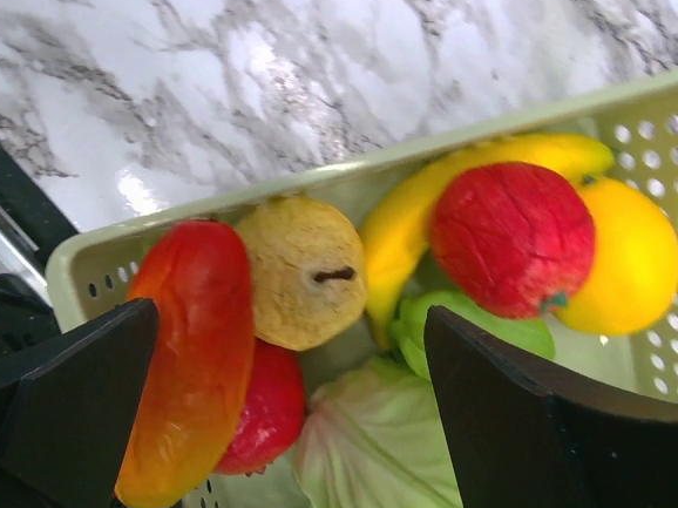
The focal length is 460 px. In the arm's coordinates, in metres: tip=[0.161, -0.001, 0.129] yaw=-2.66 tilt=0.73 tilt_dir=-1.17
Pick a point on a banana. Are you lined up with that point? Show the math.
Banana: pixel (392, 231)
Spot straight below the gripper: (283, 292)
Error right in the image ≈ 0.056 m
Error up in the image ≈ 0.020 m
Image right, in the arm's axes = (cos(yaw), sin(yaw)) = (cos(-2.66), sin(-2.66)) = (-0.886, -0.463)
Image up, in the arm's axes = (-sin(yaw), cos(yaw)) = (0.463, -0.886)
Move = error right × image right + error up × image up = 0.056 × (-0.886, -0.463) + 0.020 × (0.463, -0.886) = (-0.040, -0.044) m
New position = tip + move = (0.161, -0.001) + (-0.040, -0.044) = (0.121, -0.045) m
Length of the move = √((-0.040)² + (-0.044)²) = 0.059 m
Lined up (within 0.02 m)? 0.059 ≥ 0.02, so no
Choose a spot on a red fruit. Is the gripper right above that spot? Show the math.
Red fruit: pixel (509, 228)
Spot straight below the gripper: (283, 292)
Error right in the image ≈ 0.088 m
Error up in the image ≈ 0.026 m
Image right, in the arm's axes = (cos(yaw), sin(yaw)) = (cos(-2.66), sin(-2.66)) = (-0.886, -0.463)
Image up, in the arm's axes = (-sin(yaw), cos(yaw)) = (0.463, -0.886)
Move = error right × image right + error up × image up = 0.088 × (-0.886, -0.463) + 0.026 × (0.463, -0.886) = (-0.066, -0.064) m
New position = tip + move = (0.161, -0.001) + (-0.066, -0.064) = (0.095, -0.065) m
Length of the move = √((-0.066)² + (-0.064)²) = 0.092 m
Lined up (within 0.02 m)? 0.092 ≥ 0.02, so no
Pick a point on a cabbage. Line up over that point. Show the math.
Cabbage: pixel (371, 462)
Spot straight below the gripper: (283, 292)
Error right in the image ≈ 0.038 m
Error up in the image ≈ -0.080 m
Image right, in the arm's axes = (cos(yaw), sin(yaw)) = (cos(-2.66), sin(-2.66)) = (-0.886, -0.463)
Image up, in the arm's axes = (-sin(yaw), cos(yaw)) = (0.463, -0.886)
Move = error right × image right + error up × image up = 0.038 × (-0.886, -0.463) + (-0.080) × (0.463, -0.886) = (-0.071, 0.053) m
New position = tip + move = (0.161, -0.001) + (-0.071, 0.053) = (0.090, 0.052) m
Length of the move = √((-0.071)² + 0.053²) = 0.089 m
Lined up already (within 0.02 m)? 0.089 ≥ 0.02, so no
